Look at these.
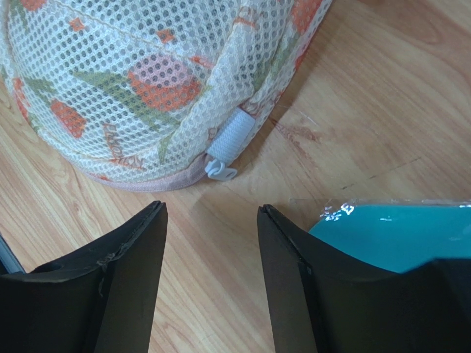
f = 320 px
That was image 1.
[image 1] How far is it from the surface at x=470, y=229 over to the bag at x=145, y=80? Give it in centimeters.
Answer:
The distance separating the surface at x=470, y=229 and the bag at x=145, y=80 is roughly 13.9 centimeters.
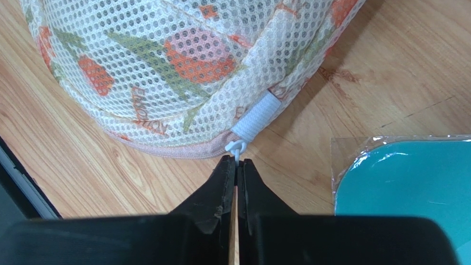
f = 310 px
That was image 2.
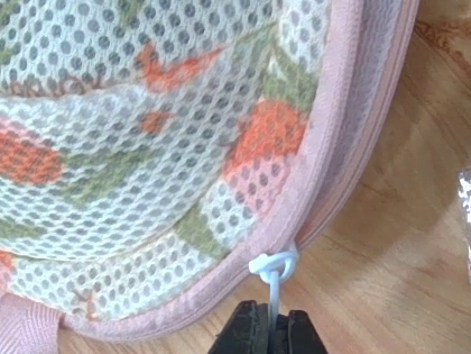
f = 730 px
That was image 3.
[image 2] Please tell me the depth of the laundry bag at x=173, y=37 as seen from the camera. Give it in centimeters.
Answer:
The distance between the lens and the laundry bag at x=173, y=37 is 11.4 centimeters.
